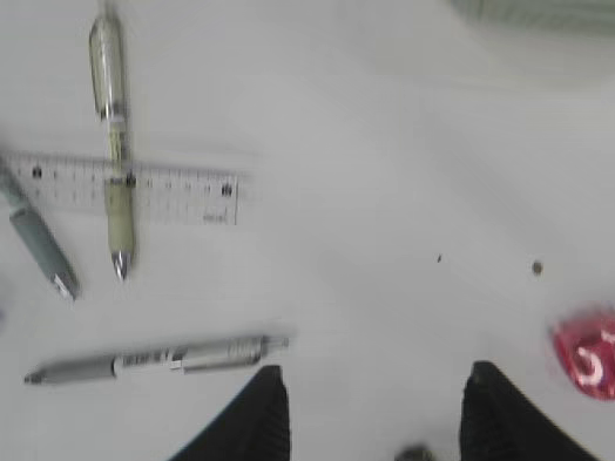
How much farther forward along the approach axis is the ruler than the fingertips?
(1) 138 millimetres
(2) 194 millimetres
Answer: (2)
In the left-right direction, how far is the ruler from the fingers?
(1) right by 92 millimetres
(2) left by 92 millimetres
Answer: (2)
